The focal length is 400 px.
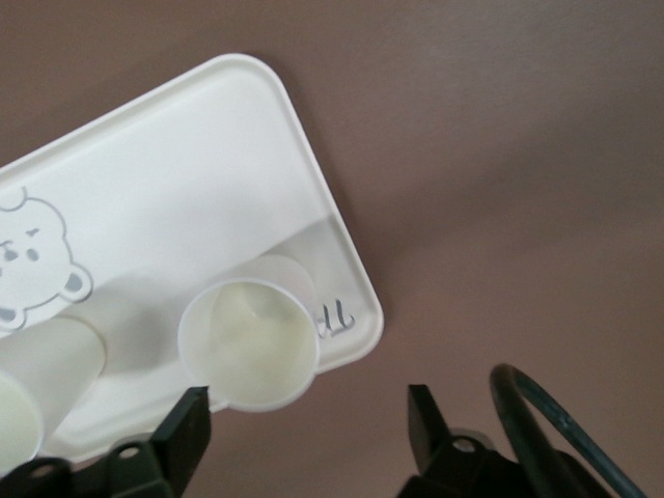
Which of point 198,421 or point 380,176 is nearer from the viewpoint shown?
point 198,421

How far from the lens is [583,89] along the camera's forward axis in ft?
0.83

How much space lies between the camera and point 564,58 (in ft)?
0.82

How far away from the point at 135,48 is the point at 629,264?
365 mm

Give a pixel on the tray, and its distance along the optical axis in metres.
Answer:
(157, 197), 0.276 metres

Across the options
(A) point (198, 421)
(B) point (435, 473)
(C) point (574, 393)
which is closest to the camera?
(B) point (435, 473)

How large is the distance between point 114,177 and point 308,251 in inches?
5.60

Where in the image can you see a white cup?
(249, 347)

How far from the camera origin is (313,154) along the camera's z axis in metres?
0.27

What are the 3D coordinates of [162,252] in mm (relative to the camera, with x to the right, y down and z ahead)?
(-123, 1, 287)

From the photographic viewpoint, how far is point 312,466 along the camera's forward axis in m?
0.34

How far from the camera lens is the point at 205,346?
0.24 meters

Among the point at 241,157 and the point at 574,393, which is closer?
the point at 241,157

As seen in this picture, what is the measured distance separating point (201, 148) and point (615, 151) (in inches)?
10.77

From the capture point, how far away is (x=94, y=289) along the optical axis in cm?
29.6

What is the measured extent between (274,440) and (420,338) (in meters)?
0.15

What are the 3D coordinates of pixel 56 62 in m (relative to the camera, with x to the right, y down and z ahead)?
(-0.180, -0.122, 0.258)

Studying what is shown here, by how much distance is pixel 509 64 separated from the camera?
25.1 centimetres

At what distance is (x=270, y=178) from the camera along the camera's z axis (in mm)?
269
